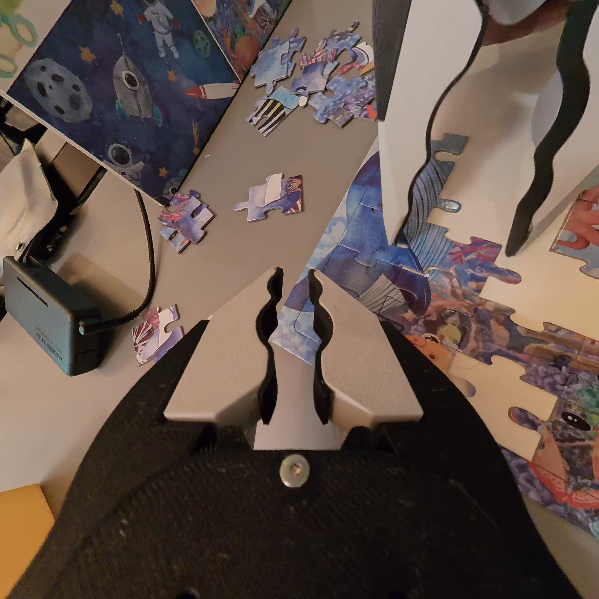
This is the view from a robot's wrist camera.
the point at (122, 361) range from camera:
21.2 cm
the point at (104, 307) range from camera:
23.4 cm
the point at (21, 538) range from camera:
16.8 cm
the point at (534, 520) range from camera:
11.6 cm
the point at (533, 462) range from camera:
12.1 cm
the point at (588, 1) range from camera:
7.8 cm
